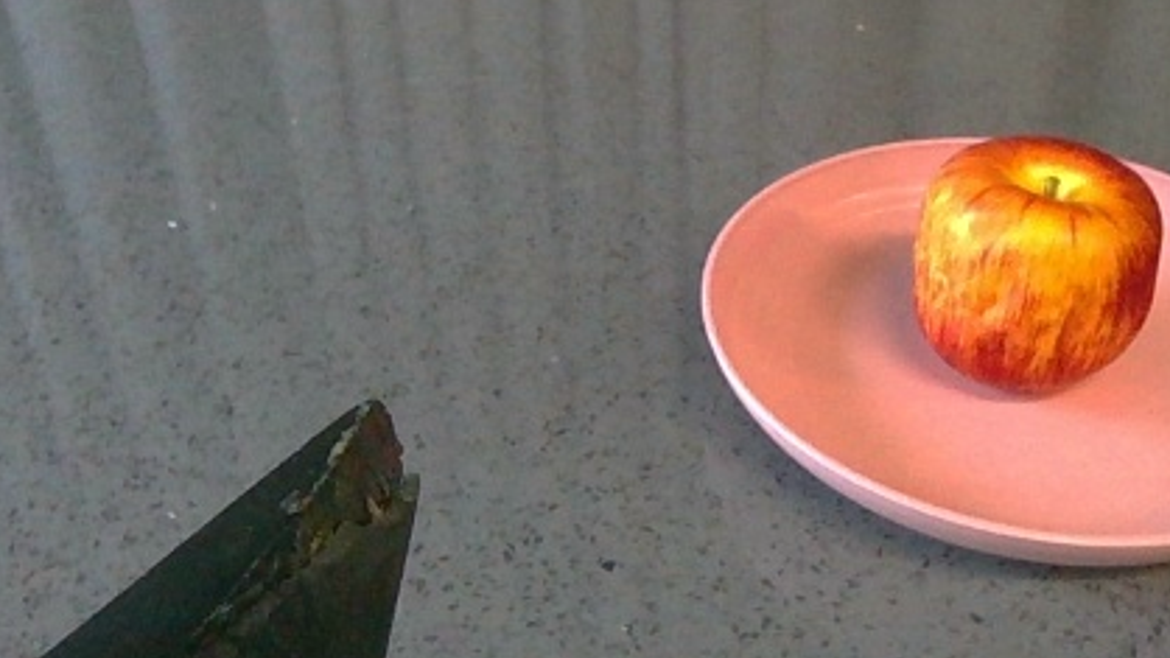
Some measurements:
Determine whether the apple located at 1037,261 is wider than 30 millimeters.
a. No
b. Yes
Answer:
b.
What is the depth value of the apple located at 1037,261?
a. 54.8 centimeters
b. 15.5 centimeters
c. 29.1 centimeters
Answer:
c.
